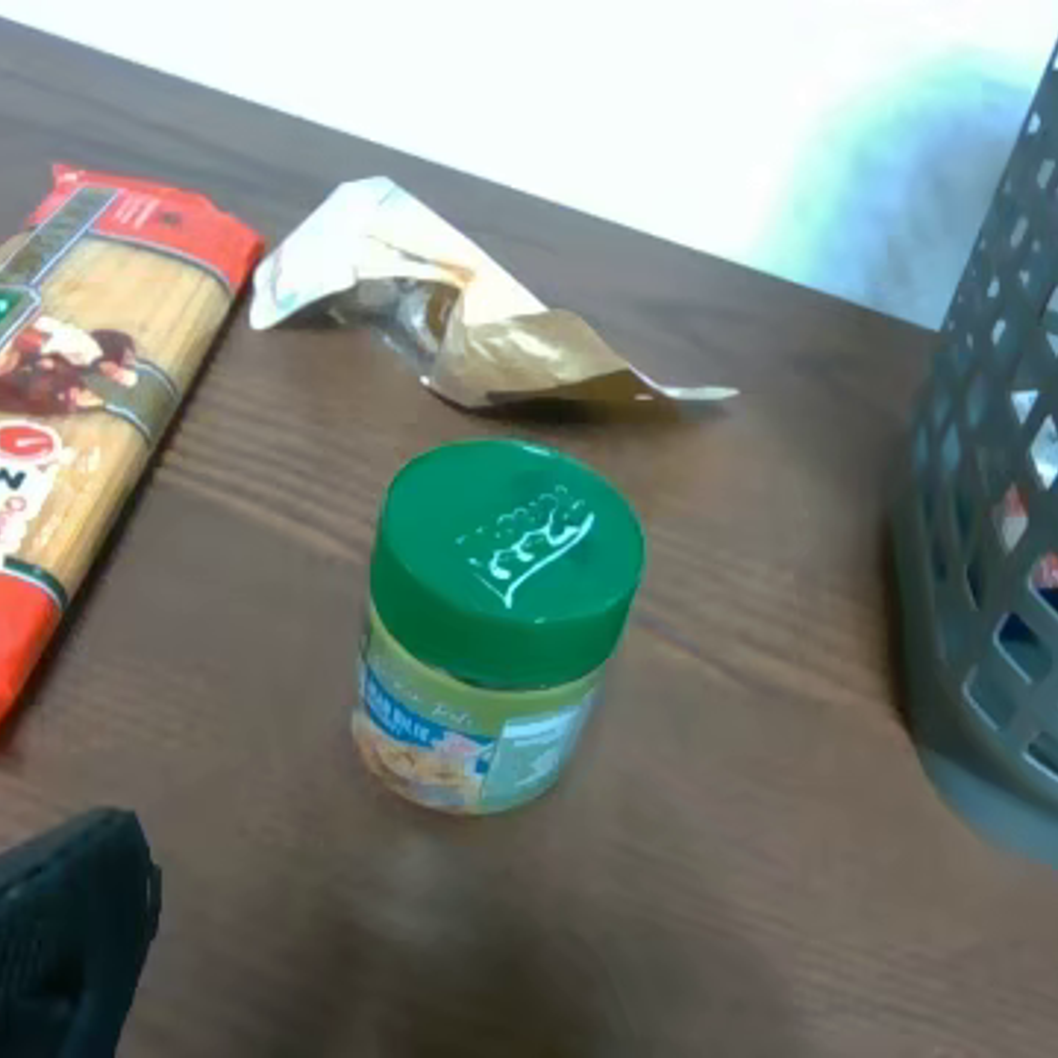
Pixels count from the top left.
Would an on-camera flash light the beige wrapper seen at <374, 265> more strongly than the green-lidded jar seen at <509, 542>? No.
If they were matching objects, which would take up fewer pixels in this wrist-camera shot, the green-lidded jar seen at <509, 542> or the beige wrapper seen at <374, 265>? The beige wrapper.
